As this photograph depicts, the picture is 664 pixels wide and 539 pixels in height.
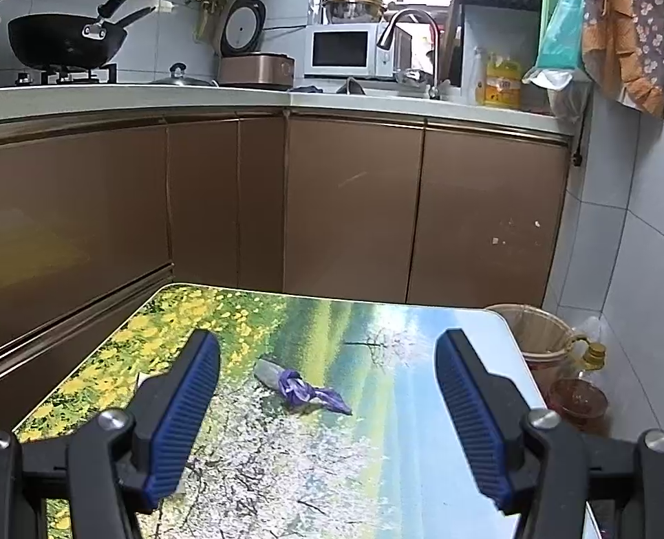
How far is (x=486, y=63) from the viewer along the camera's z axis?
4.863 feet

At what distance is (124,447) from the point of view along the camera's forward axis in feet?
0.240

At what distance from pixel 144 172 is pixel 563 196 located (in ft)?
3.701

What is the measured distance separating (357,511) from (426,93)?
1.588 meters

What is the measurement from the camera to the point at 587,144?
912mm

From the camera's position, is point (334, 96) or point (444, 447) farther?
point (334, 96)

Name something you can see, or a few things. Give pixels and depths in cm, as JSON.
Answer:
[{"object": "table", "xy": [404, 484], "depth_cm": 35.4}, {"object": "purple wrapper", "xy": [304, 389], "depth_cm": 44.5}]

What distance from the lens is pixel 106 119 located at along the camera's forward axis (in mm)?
622

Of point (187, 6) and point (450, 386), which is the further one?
point (187, 6)

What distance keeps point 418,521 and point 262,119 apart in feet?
3.653

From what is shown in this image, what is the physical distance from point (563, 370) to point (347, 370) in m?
0.638

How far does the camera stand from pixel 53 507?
0.269 m

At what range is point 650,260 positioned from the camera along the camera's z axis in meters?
0.754

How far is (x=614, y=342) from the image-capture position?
0.901m

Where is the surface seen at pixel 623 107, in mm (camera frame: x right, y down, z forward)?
(747, -388, 827)

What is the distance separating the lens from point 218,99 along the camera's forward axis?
918 mm

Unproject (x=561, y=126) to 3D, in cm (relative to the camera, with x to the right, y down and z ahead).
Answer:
(66.6, -39.8, 104.0)
